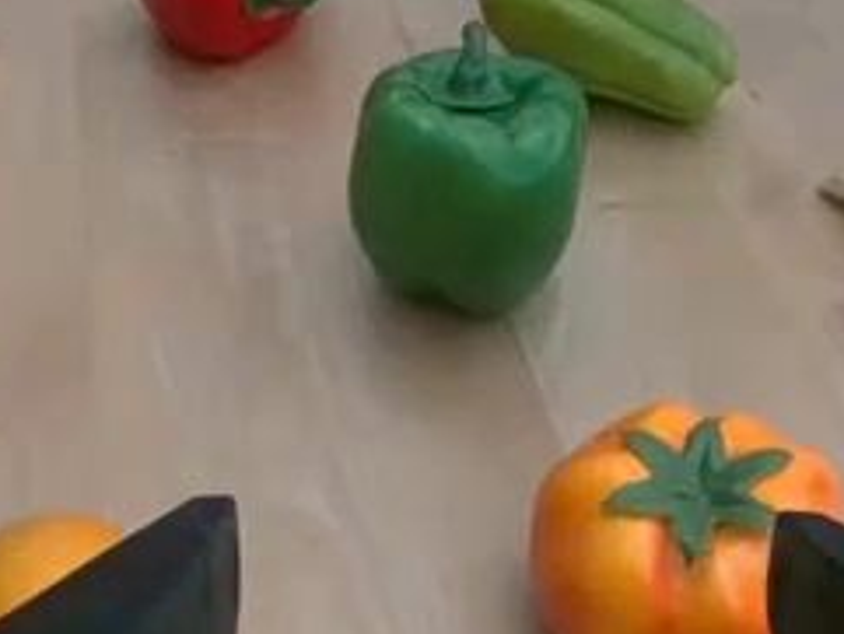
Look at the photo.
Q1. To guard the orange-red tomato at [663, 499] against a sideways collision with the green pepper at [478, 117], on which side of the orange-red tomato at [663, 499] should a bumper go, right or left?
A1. left

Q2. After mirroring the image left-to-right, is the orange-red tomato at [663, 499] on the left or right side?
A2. left

